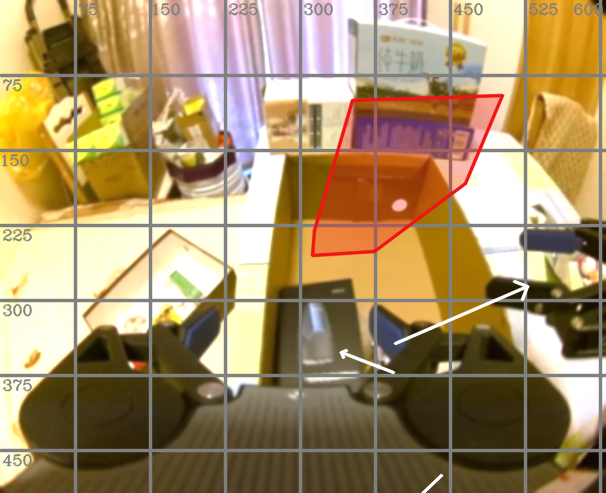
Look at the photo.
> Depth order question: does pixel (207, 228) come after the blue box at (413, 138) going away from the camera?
yes
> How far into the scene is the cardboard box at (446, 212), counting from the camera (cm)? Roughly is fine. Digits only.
32
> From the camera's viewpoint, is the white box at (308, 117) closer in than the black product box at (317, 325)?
no
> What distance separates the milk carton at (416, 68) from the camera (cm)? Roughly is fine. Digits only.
43
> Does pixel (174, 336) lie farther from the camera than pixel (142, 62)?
no
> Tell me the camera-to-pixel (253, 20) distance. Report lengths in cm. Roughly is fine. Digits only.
108
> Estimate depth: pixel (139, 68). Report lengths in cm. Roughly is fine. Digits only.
124
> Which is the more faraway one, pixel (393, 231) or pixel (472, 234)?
pixel (393, 231)
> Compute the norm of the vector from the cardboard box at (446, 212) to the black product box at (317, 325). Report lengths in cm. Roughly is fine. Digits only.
22
